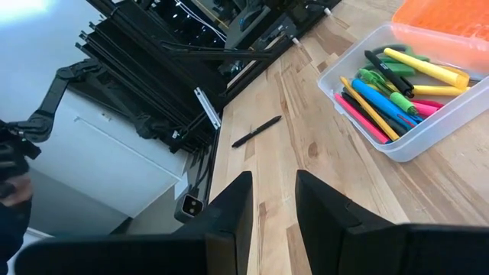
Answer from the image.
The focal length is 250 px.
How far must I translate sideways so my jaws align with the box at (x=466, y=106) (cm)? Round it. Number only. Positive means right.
18

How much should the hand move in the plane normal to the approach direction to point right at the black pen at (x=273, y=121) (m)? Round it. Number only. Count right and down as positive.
[0.04, 0.09]

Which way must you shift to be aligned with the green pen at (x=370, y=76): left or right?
right

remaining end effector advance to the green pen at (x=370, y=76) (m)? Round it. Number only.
0.25

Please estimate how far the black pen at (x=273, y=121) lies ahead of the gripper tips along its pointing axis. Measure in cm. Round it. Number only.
39

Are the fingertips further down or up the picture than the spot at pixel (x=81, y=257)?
up

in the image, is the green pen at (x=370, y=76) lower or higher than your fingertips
higher

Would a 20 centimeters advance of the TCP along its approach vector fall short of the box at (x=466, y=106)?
no

